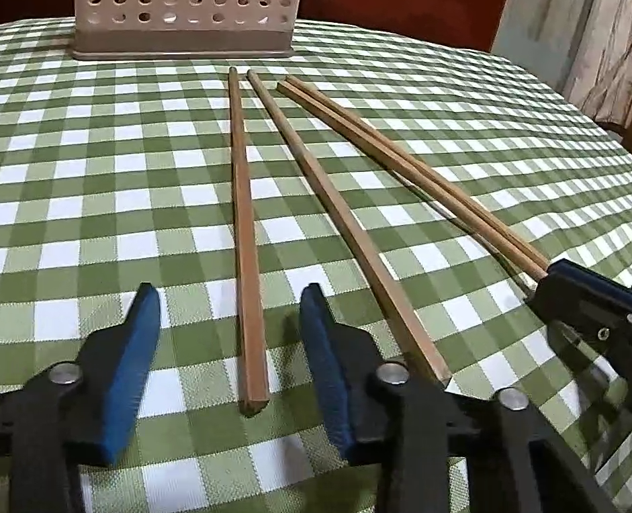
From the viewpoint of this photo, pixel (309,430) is 4in away.
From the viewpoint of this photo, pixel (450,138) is 11in away.
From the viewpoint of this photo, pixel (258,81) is 10in away.
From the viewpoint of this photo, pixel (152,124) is 8in away.
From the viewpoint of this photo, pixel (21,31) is 11in away.
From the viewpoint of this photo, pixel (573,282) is 6in away.
